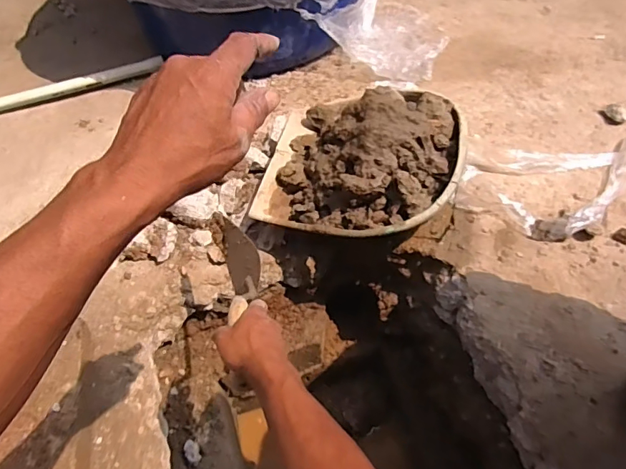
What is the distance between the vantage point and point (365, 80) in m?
1.227

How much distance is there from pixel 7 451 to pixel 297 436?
1.553ft

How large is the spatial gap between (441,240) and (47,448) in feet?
2.298

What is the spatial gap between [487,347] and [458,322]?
0.085m

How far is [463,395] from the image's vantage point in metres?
0.838

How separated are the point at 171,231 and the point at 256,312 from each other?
44.7cm

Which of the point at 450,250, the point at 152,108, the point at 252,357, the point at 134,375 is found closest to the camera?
the point at 152,108

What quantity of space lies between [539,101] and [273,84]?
672 millimetres

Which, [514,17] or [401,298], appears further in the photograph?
[514,17]

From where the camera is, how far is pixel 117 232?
0.790 feet

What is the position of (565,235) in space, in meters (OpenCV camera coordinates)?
(0.459, 0.002, 0.862)

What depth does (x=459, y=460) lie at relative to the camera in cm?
86.8

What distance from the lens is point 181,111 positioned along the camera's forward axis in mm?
263

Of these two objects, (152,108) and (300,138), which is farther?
(300,138)

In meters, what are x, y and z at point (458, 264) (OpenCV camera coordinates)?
(0.261, 0.053, 0.848)

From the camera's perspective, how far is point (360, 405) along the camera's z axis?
42.00 inches

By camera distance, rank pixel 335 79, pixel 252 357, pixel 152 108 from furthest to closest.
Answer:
pixel 335 79 → pixel 252 357 → pixel 152 108

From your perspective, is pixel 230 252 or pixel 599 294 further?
pixel 599 294

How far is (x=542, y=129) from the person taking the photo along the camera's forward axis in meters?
1.075

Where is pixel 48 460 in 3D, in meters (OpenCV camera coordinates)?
(-0.341, 0.291, 0.593)

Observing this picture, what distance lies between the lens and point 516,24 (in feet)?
4.517

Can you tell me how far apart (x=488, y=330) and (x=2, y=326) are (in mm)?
712

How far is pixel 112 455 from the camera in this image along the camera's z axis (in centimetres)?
67.5
